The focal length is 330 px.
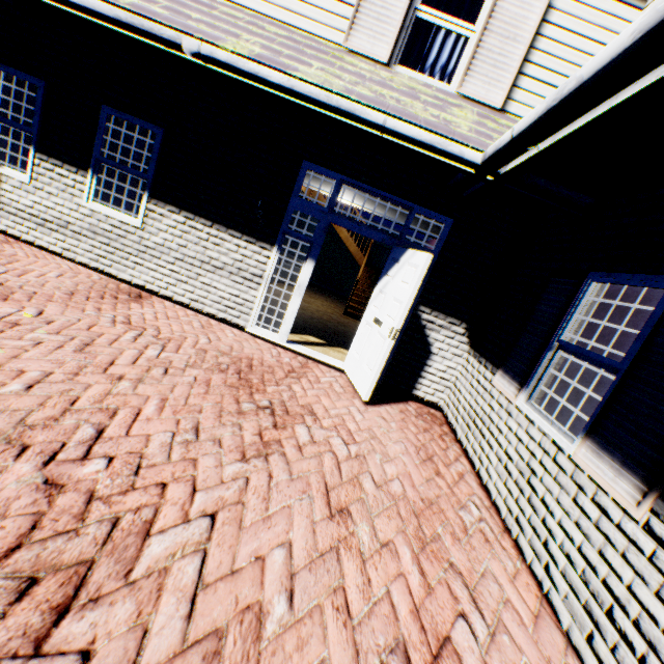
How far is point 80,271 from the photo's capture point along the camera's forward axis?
5590mm

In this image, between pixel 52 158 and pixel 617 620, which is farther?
pixel 52 158

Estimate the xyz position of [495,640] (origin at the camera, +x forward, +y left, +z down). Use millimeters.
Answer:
(2105, -1036, 1957)

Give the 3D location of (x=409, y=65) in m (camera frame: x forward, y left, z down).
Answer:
(5.11, -1.19, -4.09)

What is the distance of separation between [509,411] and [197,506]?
11.2 ft

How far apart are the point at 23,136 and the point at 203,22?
4056mm

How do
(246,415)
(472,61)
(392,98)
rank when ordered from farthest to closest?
(472,61) → (392,98) → (246,415)

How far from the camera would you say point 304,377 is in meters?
5.04

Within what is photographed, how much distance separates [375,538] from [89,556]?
1.81m

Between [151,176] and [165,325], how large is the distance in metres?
2.53

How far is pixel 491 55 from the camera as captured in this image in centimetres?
458

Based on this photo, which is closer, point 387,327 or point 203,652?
point 203,652

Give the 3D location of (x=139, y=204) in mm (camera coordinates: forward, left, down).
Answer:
(5867, 3401, -2246)

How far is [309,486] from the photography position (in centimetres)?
278

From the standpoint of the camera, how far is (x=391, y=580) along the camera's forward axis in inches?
87.5

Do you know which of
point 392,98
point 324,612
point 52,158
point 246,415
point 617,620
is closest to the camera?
point 324,612

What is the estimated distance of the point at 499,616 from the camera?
2.29m

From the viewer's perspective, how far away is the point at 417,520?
2912 mm

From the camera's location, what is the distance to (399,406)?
5457 millimetres

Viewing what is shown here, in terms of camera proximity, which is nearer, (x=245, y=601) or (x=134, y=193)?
(x=245, y=601)

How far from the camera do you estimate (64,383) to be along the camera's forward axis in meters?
2.79

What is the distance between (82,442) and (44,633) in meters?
1.20

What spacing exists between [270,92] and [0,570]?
4.74 metres
